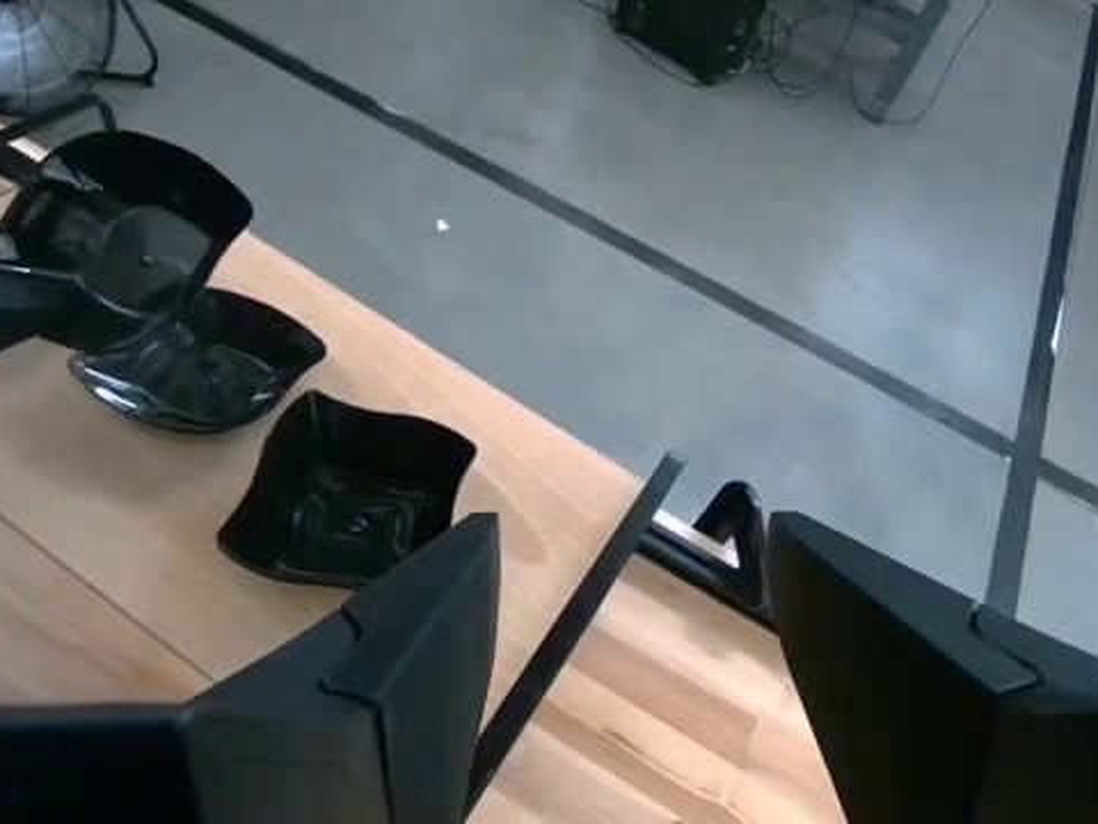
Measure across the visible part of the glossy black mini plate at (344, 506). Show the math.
True size ≈ 8.2 cm
Edges: (316, 581), (375, 412)
Size in the image = sqrt((375 - 316)^2 + (581 - 412)^2) = 179 px
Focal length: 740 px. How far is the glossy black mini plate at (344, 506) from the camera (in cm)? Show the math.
Depth = focal length * true size / size in the image = 740 * 8.2 / 179 = 33.9 cm
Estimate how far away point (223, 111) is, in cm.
203.7
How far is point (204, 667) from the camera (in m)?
0.299
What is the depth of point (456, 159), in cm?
217.1
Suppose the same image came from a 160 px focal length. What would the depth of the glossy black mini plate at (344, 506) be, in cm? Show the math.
Depth = focal length * true size / size in the image = 160 * 8.2 / 179 = 7.3 cm
